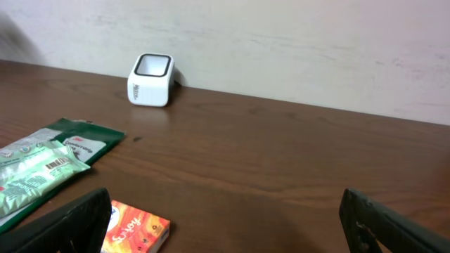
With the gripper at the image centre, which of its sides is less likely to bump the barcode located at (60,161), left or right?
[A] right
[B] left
[A] right
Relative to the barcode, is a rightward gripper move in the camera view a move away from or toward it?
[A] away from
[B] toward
[A] away from
